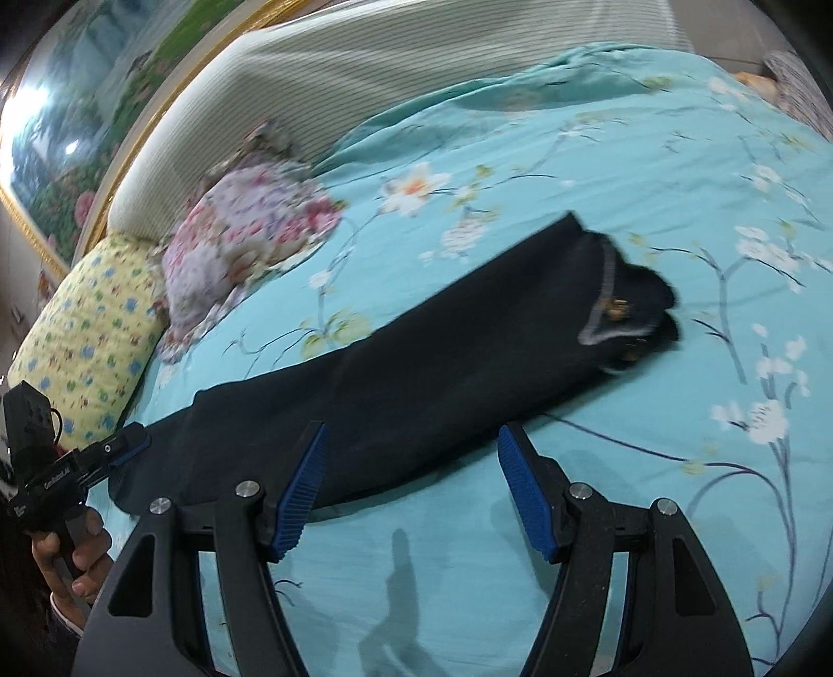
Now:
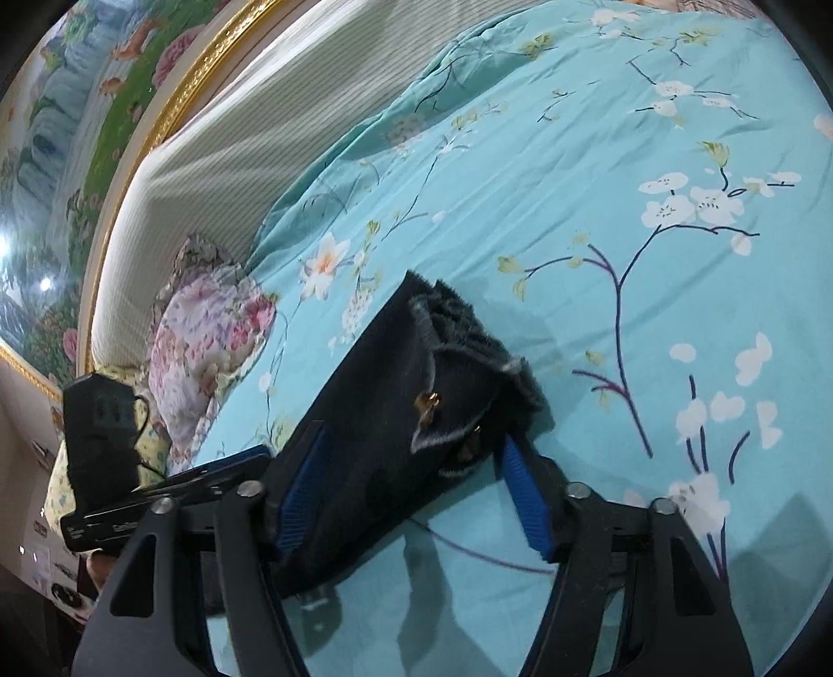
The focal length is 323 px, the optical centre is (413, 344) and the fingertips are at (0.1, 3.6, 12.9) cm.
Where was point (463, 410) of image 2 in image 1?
[644, 316]
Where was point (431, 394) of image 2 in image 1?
[614, 300]
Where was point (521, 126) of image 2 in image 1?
[647, 145]
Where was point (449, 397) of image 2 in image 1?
[634, 304]
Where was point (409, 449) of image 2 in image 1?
[580, 343]
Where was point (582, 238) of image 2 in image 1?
[697, 243]
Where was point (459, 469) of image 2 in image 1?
[621, 367]
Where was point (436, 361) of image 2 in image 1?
[615, 279]
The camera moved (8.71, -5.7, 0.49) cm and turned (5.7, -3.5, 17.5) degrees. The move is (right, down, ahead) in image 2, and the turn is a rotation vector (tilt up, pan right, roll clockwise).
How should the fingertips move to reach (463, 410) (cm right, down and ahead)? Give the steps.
Match in image 1: (644, 316)
Lens distortion: too large to triangulate
Depth: about 11.1 cm
Right of the camera = (x - centre x) * depth / focal length = (463 - 413) * 11.1 / 323 = 1.7 cm
Down from the camera = (y - centre y) * depth / focal length = (410 - 344) * 11.1 / 323 = 2.3 cm
Offset = (right, down, depth) - fingertips = (1.7, 2.3, 11.1) - (0.1, 3.6, 12.9) = (1.6, -1.3, -1.8) cm
Is that point where the fingertips would close? maybe
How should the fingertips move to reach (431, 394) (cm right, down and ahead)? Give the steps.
Match in image 1: (614, 300)
Lens distortion: too large to triangulate
Depth: about 11.8 cm
Right of the camera = (x - centre x) * depth / focal length = (431 - 413) * 11.8 / 323 = 0.7 cm
Down from the camera = (y - centre y) * depth / focal length = (394 - 344) * 11.8 / 323 = 1.8 cm
Offset = (right, down, depth) - fingertips = (0.7, 1.8, 11.8) - (0.1, 3.6, 12.9) = (0.6, -1.8, -1.1) cm
Is that point where the fingertips would close? no
